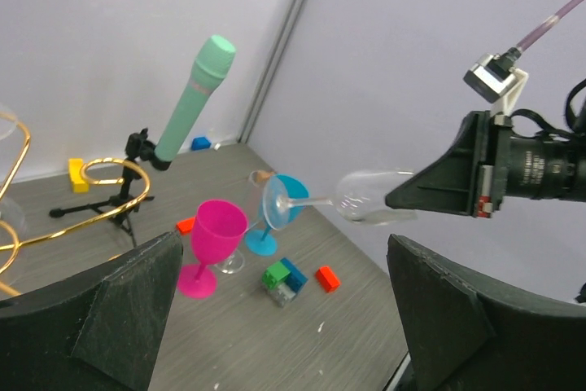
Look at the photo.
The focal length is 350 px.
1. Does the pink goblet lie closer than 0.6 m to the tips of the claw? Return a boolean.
True
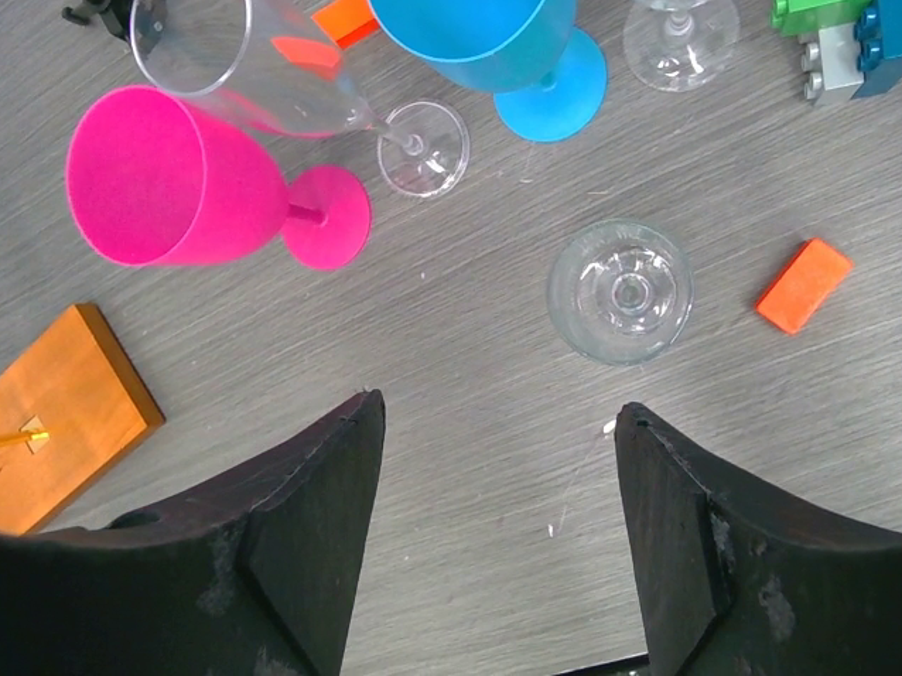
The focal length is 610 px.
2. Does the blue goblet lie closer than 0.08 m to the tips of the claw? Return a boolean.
False
